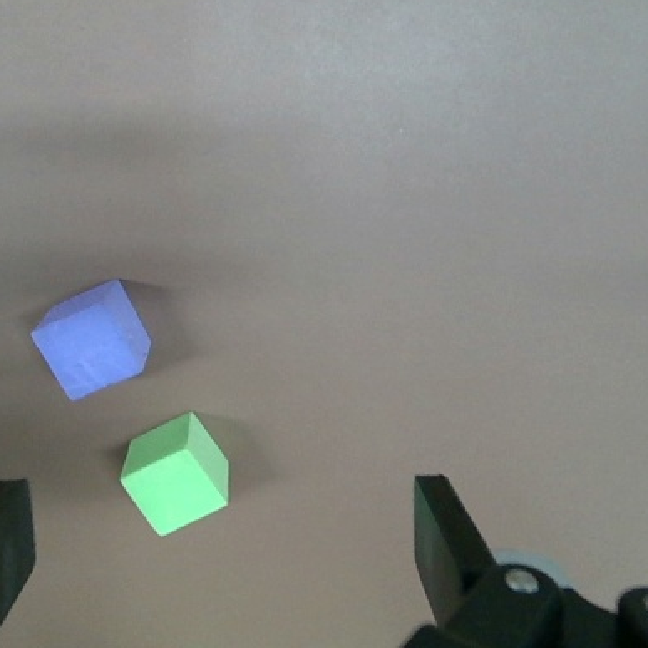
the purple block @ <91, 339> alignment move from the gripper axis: 112 mm left / 38 mm down
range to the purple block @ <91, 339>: 458 mm
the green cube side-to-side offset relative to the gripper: 58 mm left
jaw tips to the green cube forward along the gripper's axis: 308 mm
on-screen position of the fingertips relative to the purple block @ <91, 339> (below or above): below
